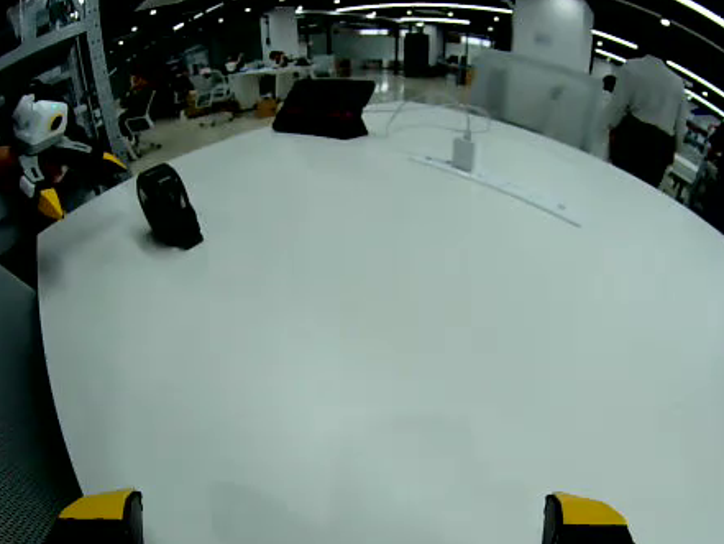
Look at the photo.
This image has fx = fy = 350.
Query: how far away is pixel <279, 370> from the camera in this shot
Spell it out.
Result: twenty-two centimetres
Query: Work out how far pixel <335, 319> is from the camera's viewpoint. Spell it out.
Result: twenty-six centimetres
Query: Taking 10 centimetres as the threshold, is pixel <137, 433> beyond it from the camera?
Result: yep
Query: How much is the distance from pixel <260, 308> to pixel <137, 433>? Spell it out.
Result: fourteen centimetres
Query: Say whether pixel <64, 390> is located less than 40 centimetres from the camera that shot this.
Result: yep
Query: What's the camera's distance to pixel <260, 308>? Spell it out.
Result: twenty-seven centimetres
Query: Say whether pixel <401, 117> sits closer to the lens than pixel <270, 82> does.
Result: yep
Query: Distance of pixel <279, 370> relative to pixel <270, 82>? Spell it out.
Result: four hundred seventy-nine centimetres
